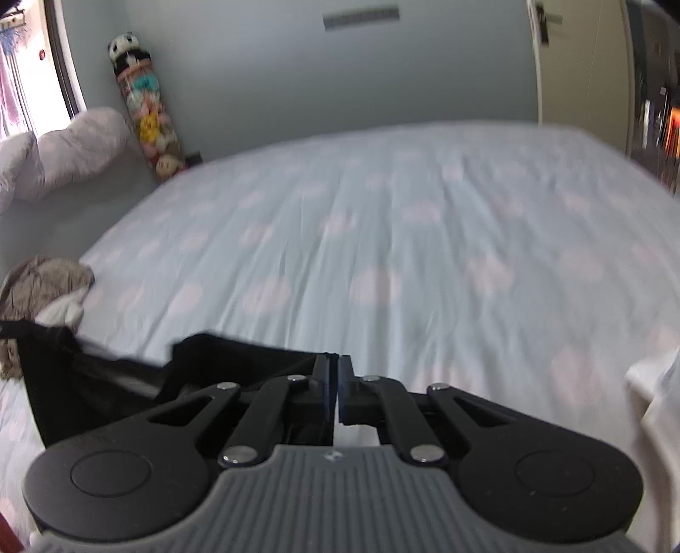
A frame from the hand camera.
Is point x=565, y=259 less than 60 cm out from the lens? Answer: Yep.
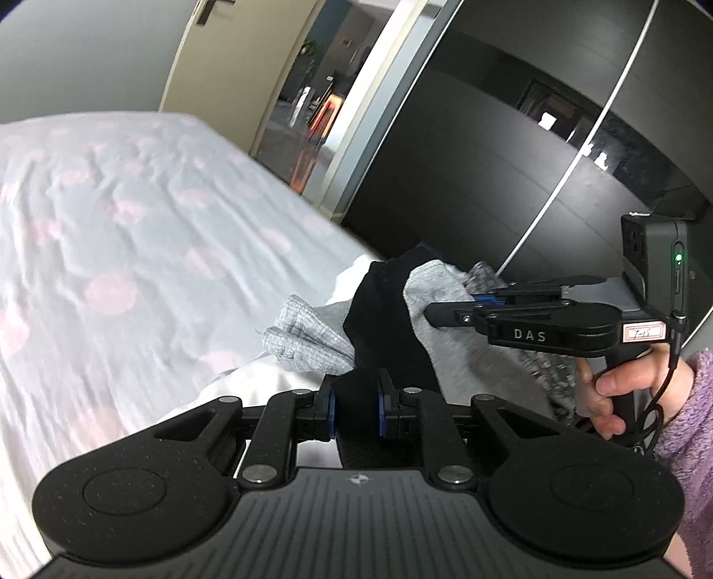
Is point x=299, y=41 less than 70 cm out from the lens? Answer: Nope.
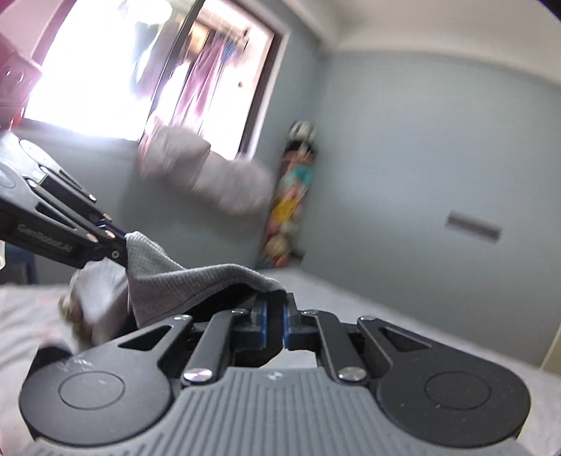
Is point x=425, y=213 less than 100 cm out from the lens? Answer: Nope.
